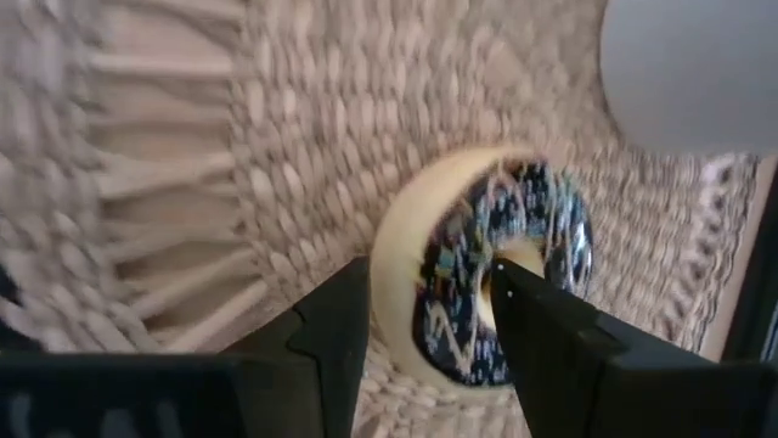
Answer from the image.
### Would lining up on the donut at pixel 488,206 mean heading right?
Yes.

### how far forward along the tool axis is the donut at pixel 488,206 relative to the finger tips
0.4 in.

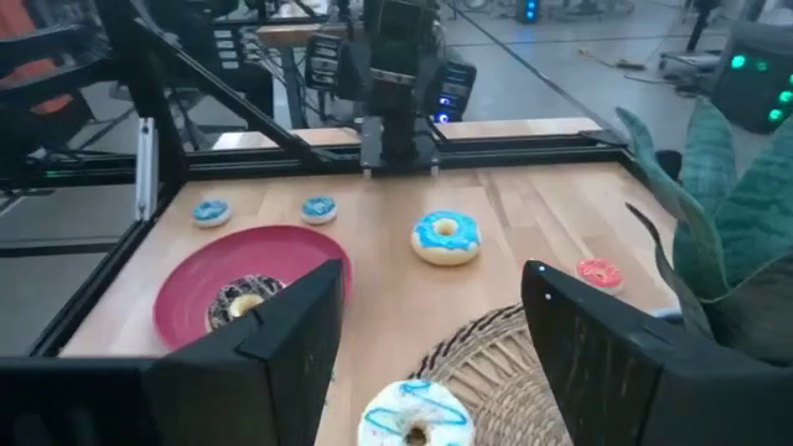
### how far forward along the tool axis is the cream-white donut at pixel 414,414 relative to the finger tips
5.0 in.

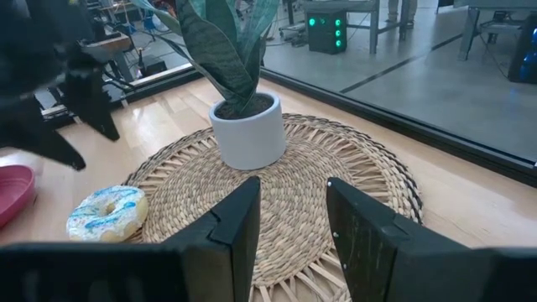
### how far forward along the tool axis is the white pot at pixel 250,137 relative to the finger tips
8.9 in.

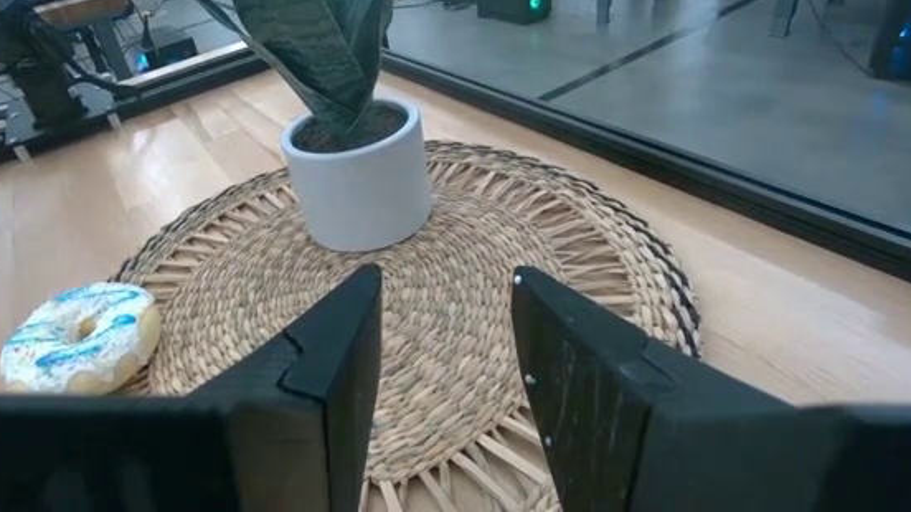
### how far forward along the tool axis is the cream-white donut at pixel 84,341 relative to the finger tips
6.1 in.

